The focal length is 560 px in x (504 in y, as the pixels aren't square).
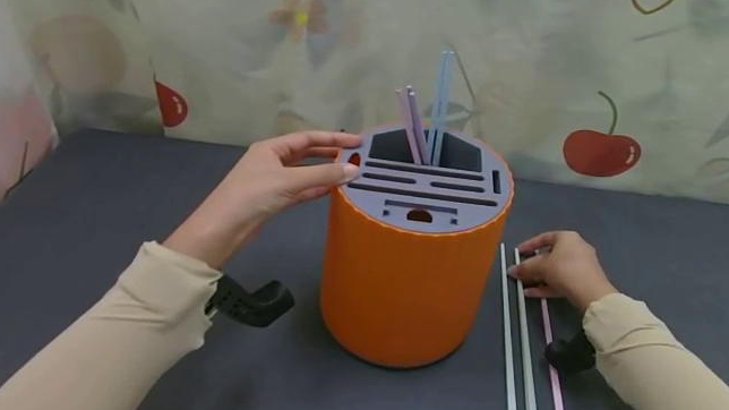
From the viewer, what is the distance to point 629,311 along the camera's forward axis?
0.477 meters

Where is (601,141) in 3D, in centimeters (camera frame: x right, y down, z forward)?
(31.5, -9.2, 72.4)

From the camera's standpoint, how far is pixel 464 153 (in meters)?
0.502

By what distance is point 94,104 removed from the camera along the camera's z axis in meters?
0.812

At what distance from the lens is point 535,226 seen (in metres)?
0.739

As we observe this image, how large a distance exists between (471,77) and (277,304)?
41.4 cm

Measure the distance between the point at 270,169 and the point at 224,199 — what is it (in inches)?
1.63

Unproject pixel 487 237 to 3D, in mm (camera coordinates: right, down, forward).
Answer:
(95, 27, 438)

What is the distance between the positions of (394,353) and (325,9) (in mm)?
422

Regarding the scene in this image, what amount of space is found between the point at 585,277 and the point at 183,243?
0.359 metres

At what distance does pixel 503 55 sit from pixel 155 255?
464 mm

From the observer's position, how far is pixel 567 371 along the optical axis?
0.559 m

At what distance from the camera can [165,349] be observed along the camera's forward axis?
0.400 metres

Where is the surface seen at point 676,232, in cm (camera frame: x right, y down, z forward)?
(41.4, 4.0, 73.6)

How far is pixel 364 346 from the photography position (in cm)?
54.7

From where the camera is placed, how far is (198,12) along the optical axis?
0.639 meters

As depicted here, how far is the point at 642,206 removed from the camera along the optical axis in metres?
0.772

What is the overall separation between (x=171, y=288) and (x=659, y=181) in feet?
2.158
